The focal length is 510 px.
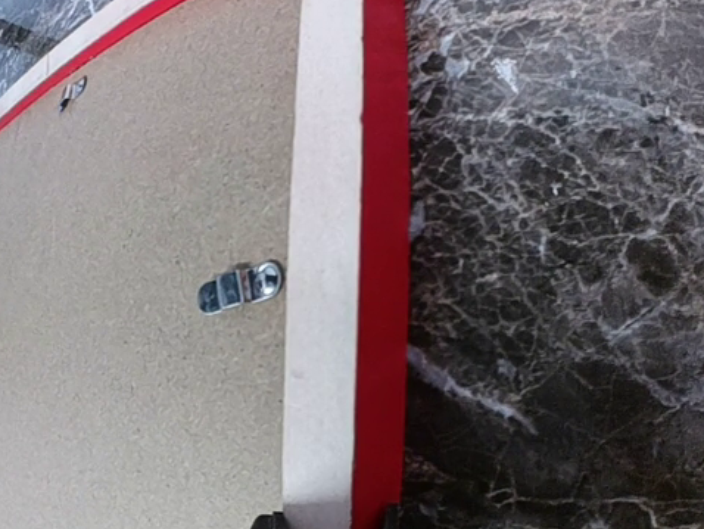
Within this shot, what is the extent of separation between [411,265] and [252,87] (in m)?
0.06

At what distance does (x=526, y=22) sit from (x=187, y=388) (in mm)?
117

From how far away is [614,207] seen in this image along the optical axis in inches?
3.26

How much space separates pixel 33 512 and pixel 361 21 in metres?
0.22

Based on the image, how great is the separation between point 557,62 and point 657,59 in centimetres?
2.1

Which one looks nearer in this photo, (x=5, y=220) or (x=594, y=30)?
(x=594, y=30)

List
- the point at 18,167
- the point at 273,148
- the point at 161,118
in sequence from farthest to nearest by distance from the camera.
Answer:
the point at 18,167, the point at 161,118, the point at 273,148

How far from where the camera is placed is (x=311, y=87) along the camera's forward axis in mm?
98

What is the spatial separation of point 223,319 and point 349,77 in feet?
0.20

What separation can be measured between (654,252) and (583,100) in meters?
0.03

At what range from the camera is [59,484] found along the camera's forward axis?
6.10 inches

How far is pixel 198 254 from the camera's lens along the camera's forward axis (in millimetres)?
125

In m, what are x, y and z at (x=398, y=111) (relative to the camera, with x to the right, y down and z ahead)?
(0.010, -0.032, 0.102)

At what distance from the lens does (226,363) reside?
0.12 metres

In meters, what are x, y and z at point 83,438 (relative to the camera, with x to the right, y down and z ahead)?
(-0.091, 0.058, 0.147)

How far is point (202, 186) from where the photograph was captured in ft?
0.42

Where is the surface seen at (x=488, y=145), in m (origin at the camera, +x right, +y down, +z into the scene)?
(0.027, -0.024, 0.097)

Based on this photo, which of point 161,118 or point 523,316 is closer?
point 523,316

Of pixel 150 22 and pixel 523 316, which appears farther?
pixel 150 22

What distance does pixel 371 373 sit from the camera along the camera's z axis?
89mm

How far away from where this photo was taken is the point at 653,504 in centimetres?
7.2

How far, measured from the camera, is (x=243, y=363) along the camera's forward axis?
11.2cm

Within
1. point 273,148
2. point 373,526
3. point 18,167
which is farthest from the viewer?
point 18,167
